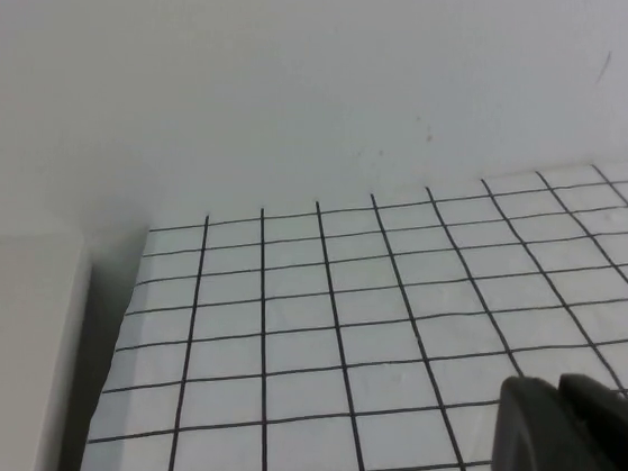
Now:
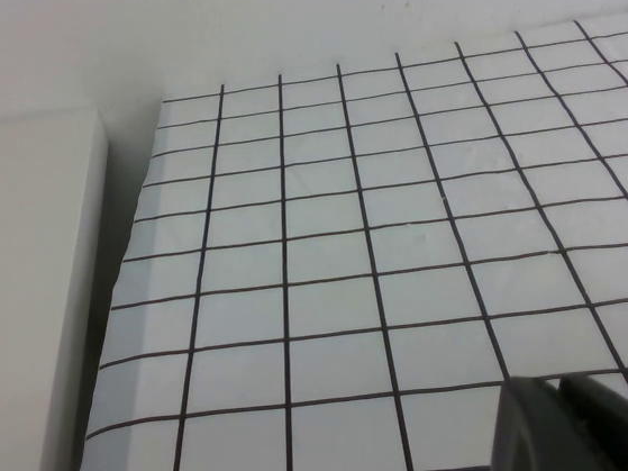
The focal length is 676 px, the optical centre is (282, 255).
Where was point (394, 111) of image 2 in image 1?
[370, 250]
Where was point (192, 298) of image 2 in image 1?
[171, 434]
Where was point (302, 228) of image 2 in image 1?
[282, 363]
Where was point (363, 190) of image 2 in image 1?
[341, 327]
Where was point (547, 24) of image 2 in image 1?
[511, 174]
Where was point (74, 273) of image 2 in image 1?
[51, 403]
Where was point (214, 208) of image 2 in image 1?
[195, 339]
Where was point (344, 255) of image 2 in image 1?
[322, 393]
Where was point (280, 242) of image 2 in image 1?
[259, 376]
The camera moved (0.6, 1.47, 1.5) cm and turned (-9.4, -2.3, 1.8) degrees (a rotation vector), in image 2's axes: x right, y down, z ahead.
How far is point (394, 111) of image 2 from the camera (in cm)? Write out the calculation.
In image 1: (370, 250)
Lens distortion: small
Corrected for the turn = (370, 250) rotated by (9.4, 2.3, -1.8) degrees = (397, 134)
Disparity in y = 134 − 111 = 23 px
Pixels from centre = 134 − 255 = -121 px
Depth = (focal length × move down − pixels from centre × move ahead) / disparity = (676 × 1.47 − (-121) × 1.5) / 23 = (993.72 − (-181.5)) / 23 = 1175.22 / 23 = 51.1 cm
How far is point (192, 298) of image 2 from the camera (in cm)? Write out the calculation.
In image 1: (171, 434)
Lens distortion: small
Corrected for the turn = (171, 434) rotated by (9.4, 2.3, -1.8) degrees = (205, 321)
Disparity in y = 321 − 298 = 23 px
Pixels from centre = 321 − 255 = 66 px
Depth = (focal length × move down − pixels from centre × move ahead) / disparity = (676 × 1.47 − 66 × 1.5) / 23 = (993.72 − 99) / 23 = 894.72 / 23 = 38.9 cm
